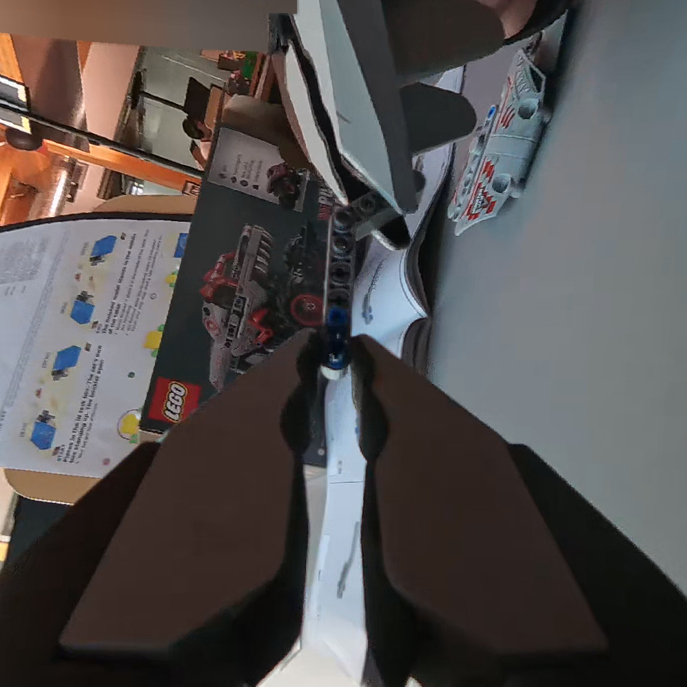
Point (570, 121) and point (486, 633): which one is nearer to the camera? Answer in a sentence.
Measured from the camera, the closer of point (570, 121) and point (486, 633) is point (486, 633).
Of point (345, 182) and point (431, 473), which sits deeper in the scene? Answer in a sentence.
Of point (345, 182) and point (431, 473), the more remote from the camera is point (345, 182).
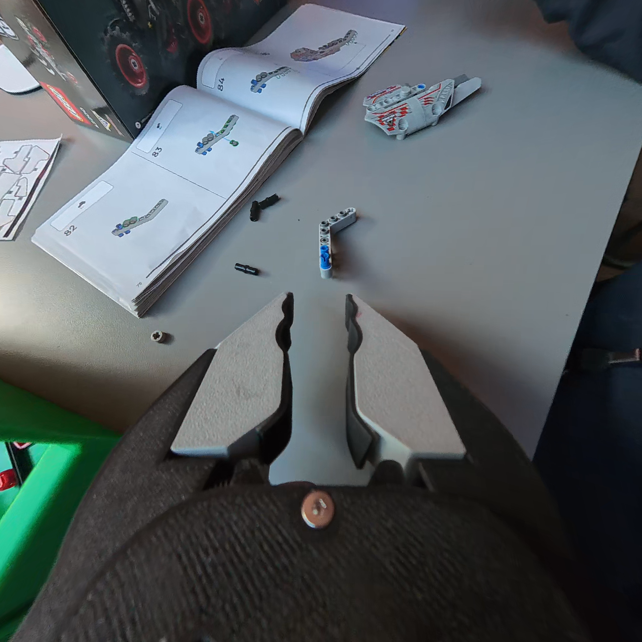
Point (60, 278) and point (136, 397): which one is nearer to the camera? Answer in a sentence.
Measured from the camera, the closer of point (60, 278) and point (136, 397) is point (136, 397).
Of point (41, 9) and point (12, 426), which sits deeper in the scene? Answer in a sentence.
Of point (41, 9) and point (12, 426), the more remote from the camera is point (41, 9).
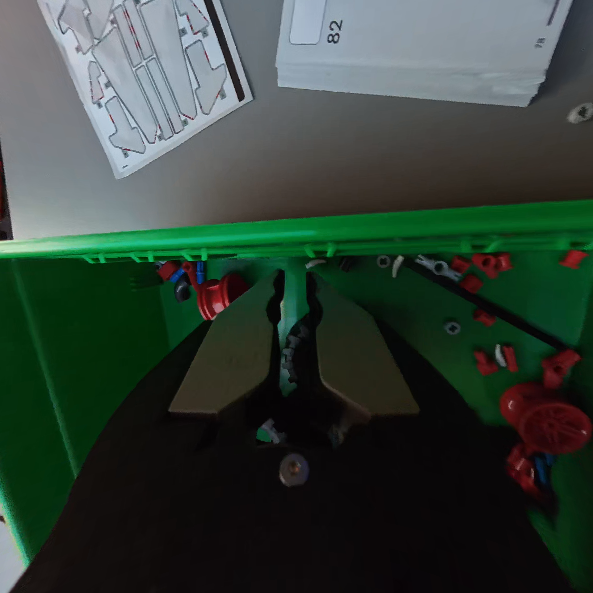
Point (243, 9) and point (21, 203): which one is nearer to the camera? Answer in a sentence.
Measured from the camera, the closer of point (243, 9) and point (21, 203) is point (243, 9).
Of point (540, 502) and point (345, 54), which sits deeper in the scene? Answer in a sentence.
Of point (540, 502) and point (345, 54), the more remote from the camera is point (540, 502).
